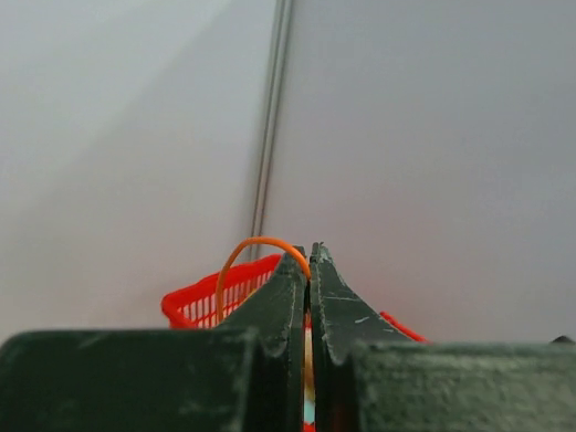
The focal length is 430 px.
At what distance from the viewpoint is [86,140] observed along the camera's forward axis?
0.741m

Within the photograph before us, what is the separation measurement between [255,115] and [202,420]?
3.480 feet

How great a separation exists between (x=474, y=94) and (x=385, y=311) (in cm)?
51.8

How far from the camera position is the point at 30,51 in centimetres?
62.1

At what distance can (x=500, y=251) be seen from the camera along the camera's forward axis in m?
0.803

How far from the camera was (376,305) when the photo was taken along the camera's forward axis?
1020mm

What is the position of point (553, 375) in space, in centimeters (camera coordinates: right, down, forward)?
(2.0, 1.2, 3.1)

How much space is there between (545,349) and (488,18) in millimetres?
845

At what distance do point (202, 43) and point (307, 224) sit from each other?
490mm

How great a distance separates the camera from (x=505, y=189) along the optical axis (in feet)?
2.527

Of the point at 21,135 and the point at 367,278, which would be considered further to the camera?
the point at 367,278

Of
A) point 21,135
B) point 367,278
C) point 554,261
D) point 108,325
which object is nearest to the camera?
point 21,135

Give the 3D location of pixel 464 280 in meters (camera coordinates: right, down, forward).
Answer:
(0.359, 0.130, 0.863)

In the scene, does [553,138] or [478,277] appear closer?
[553,138]

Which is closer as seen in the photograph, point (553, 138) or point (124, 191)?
point (553, 138)

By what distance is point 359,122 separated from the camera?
932mm

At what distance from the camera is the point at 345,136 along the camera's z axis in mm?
963

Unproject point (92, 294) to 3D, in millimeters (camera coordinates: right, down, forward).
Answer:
(-384, 154, 868)

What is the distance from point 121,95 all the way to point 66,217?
233mm

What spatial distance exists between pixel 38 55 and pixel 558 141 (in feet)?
2.722

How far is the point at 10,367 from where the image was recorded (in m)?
0.034

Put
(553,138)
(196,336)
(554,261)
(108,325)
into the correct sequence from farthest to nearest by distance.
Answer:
(108,325)
(554,261)
(553,138)
(196,336)

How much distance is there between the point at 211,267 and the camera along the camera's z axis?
113.8 cm
